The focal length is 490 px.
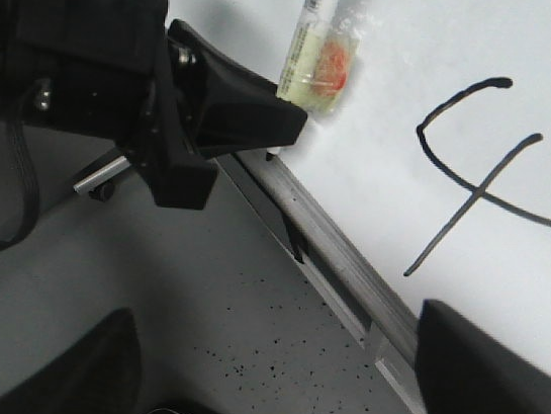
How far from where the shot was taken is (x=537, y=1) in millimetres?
210

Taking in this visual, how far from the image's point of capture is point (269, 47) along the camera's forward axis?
30.5 cm

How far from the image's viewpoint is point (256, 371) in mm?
1134

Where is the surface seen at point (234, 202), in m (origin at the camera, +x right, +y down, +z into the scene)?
(-0.107, -0.010, 1.273)

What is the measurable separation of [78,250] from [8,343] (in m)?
0.295

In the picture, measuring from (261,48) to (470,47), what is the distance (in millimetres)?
130

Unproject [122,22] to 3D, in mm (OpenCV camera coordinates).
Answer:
(-61, -73, 199)

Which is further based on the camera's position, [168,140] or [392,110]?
[392,110]

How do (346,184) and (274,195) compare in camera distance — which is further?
(274,195)

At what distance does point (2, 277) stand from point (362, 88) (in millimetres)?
1392

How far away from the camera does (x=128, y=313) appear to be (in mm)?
108

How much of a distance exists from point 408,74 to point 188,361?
1064mm

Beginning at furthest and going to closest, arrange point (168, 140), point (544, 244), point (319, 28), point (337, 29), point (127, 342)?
point (337, 29) > point (319, 28) > point (544, 244) > point (168, 140) > point (127, 342)

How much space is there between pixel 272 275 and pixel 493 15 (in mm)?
1001

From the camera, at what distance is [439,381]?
101 millimetres

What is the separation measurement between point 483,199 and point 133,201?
3.958 feet

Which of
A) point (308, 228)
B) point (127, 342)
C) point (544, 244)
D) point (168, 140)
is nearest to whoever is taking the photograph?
point (127, 342)

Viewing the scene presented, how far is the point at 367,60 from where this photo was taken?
0.860ft

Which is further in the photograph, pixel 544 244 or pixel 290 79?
pixel 290 79

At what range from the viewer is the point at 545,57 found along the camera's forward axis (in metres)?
0.209

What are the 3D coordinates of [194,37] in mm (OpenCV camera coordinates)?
(-37, -76, 225)

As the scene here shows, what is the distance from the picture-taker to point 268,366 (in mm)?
1130

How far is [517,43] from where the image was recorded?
216 mm
